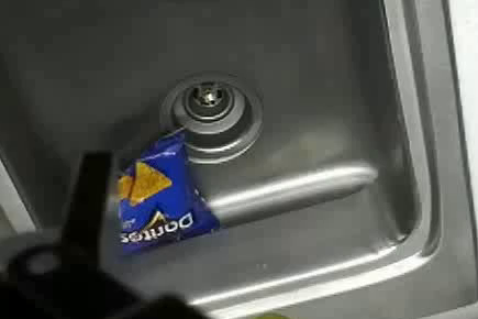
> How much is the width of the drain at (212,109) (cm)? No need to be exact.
The drain at (212,109) measures 9 centimeters across.
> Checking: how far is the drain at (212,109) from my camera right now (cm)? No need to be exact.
The camera is separated from the drain at (212,109) by 83 centimeters.
